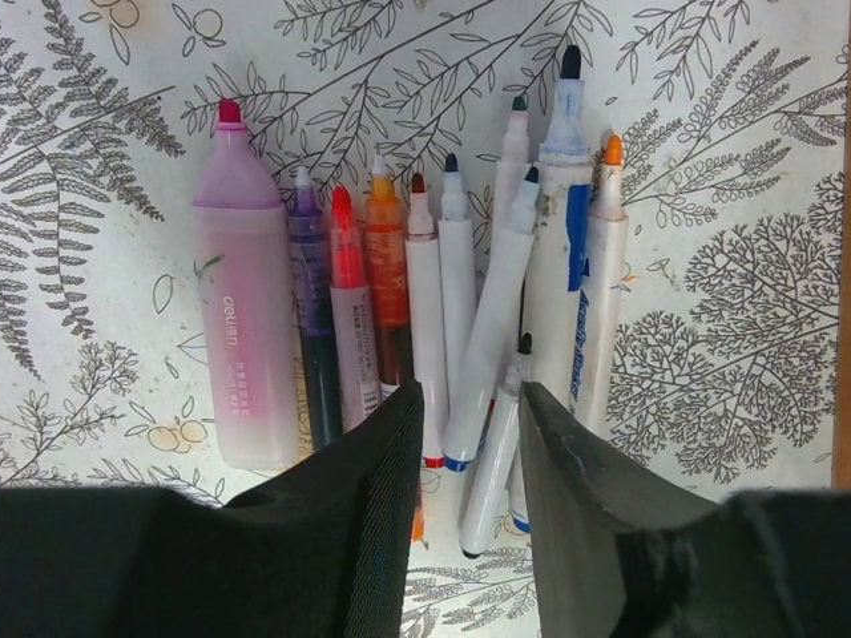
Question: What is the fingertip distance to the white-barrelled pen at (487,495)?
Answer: About 44 mm.

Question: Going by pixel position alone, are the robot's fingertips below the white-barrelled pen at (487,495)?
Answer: No.

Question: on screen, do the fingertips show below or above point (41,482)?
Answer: Above.

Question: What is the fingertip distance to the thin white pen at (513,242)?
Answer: About 41 mm.

